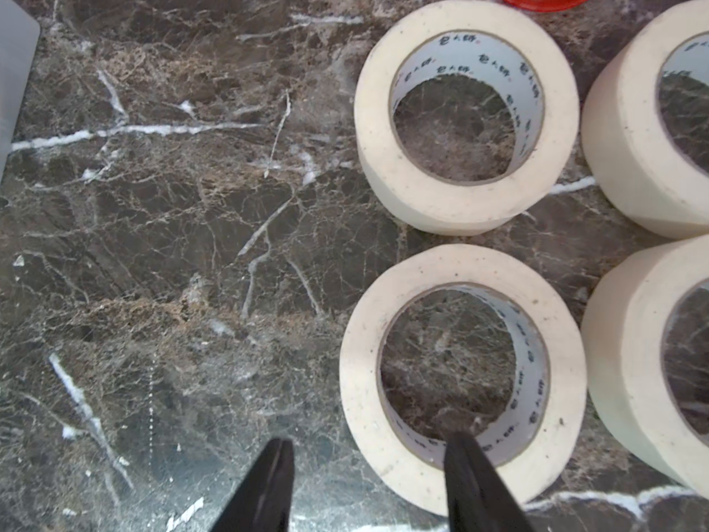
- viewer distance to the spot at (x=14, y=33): 22.7 cm
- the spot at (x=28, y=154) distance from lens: 23.6 cm
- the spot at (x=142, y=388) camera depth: 21.9 cm
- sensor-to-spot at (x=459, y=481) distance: 8.1 cm
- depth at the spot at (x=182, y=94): 23.6 cm
